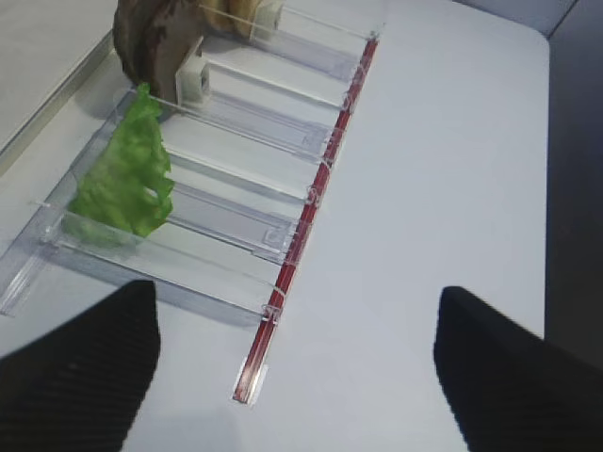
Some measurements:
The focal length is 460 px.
Taking depth into account, what's the distance between the surface at (x=485, y=154) and the surface at (x=268, y=209) in cm? 22.4cm
For the surface at (x=485, y=154) and the surface at (x=268, y=209), which is farther from the camera? the surface at (x=485, y=154)
From the camera, how far is the surface at (x=71, y=210) in cm? 32.3cm
Who's farther from the camera here, the surface at (x=224, y=367) or the surface at (x=286, y=201)? the surface at (x=286, y=201)
Where along the depth axis is the surface at (x=281, y=76), counting from the camera in cm? 45.7cm
Would you say the surface at (x=87, y=180) lies more than 70cm from where the camera is? Answer yes or no. no
How much is the distance from the surface at (x=87, y=180) to the surface at (x=281, y=76) in cm? 22.1cm
